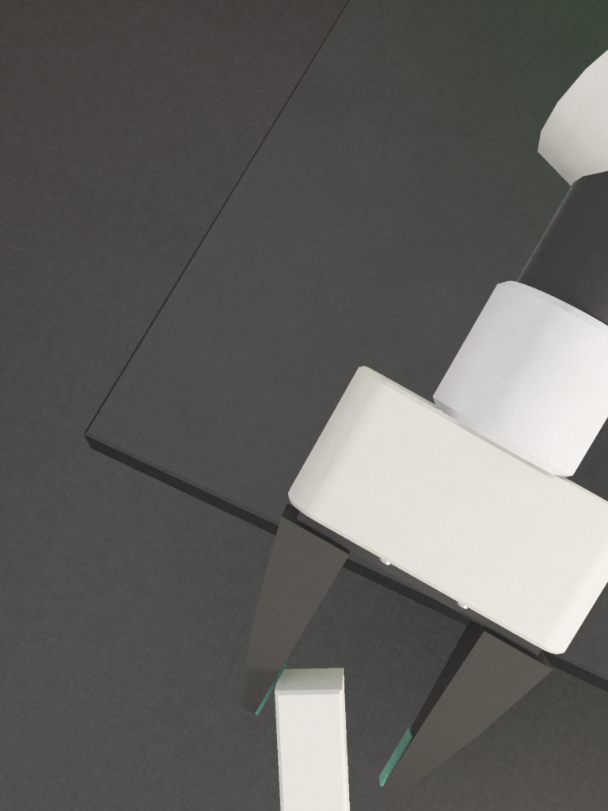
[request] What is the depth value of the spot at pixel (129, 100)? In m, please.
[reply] About 1.62m from the camera.
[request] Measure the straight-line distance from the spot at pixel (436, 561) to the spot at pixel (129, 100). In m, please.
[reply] That's roughly 1.45m.
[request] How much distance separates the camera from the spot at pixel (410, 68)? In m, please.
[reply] Close to 0.69m.
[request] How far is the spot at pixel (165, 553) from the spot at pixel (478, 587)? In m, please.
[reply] Somewhere around 1.01m.
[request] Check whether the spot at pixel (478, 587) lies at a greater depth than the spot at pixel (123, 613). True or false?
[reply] false
